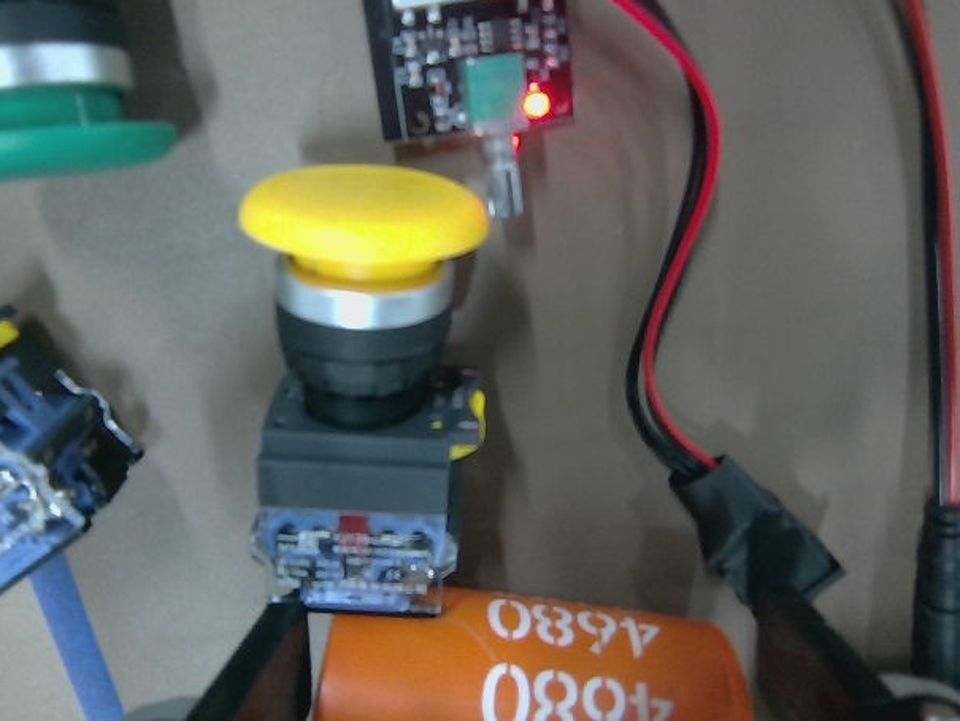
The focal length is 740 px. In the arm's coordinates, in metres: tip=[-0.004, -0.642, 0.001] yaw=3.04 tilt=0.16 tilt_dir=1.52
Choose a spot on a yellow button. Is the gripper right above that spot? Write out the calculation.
Yellow button: at (360, 231)
Where the gripper would land: (523, 583)
Error right in the picture ~ -0.026 m
Error up in the picture ~ 0.087 m
Picture right, in the arm's axes = (cos(yaw), sin(yaw)) = (cos(3.04), sin(3.04)) = (-0.995, 0.101)
Picture up, in the arm's axes = (-sin(yaw), cos(yaw)) = (-0.101, -0.995)
Move = error right * picture right + error up * picture up = -0.026 * (-0.995, 0.101) + 0.087 * (-0.101, -0.995) = (0.017, -0.089) m
New position = tip + move = (-0.004, -0.642) + (0.017, -0.089) = (0.013, -0.731) m
Length of the move = sqrt(0.017**2 + (-0.089)**2) = 0.091 m
Lined up (within 0.02 m)? 0.091 >= 0.02, so no
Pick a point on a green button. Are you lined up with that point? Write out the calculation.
Green button: at (35, 110)
Where the gripper would land: (523, 583)
Error right in the picture ~ -0.075 m
Error up in the picture ~ 0.104 m
Picture right, in the arm's axes = (cos(yaw), sin(yaw)) = (cos(3.04), sin(3.04)) = (-0.995, 0.101)
Picture up, in the arm's axes = (-sin(yaw), cos(yaw)) = (-0.101, -0.995)
Move = error right * picture right + error up * picture up = -0.075 * (-0.995, 0.101) + 0.104 * (-0.101, -0.995) = (0.064, -0.111) m
New position = tip + move = (-0.004, -0.642) + (0.064, -0.111) = (0.060, -0.753) m
Length of the move = sqrt(0.064**2 + (-0.111)**2) = 0.128 m
Lined up (within 0.02 m)? 0.128 >= 0.02, so no
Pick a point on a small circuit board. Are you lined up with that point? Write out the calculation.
Small circuit board: at (472, 48)
Where the gripper would land: (523, 583)
Error right in the picture ~ -0.010 m
Error up in the picture ~ 0.114 m
Picture right, in the arm's axes = (cos(yaw), sin(yaw)) = (cos(3.04), sin(3.04)) = (-0.995, 0.101)
Picture up, in the arm's axes = (-sin(yaw), cos(yaw)) = (-0.101, -0.995)
Move = error right * picture right + error up * picture up = -0.010 * (-0.995, 0.101) + 0.114 * (-0.101, -0.995) = (-0.002, -0.114) m
New position = tip + move = (-0.004, -0.642) + (-0.002, -0.114) = (-0.006, -0.756) m
Length of the move = sqrt((-0.002)**2 + (-0.114)**2) = 0.114 m
Lined up (within 0.02 m)? 0.114 >= 0.02, so no
